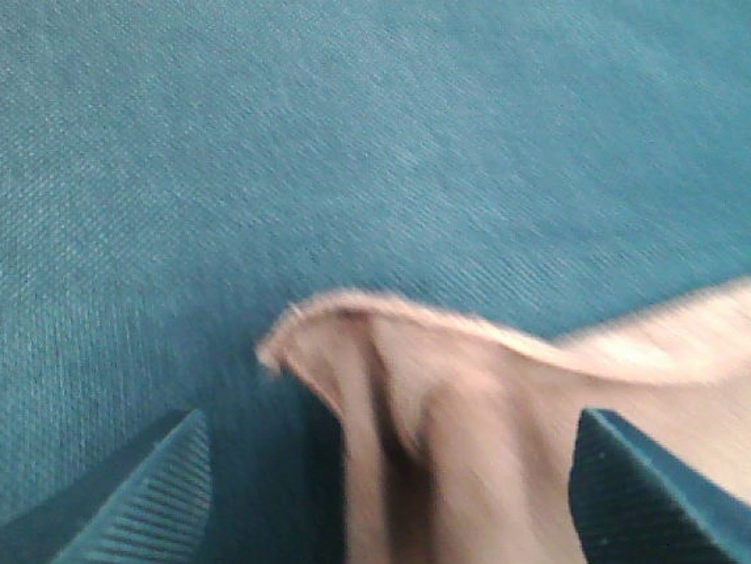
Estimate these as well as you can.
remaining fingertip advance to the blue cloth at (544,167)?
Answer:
~0.098 m
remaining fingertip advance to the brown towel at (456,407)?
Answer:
~0.029 m
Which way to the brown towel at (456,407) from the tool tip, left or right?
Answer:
Right
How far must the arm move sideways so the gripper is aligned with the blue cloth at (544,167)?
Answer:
0.049 m to the right
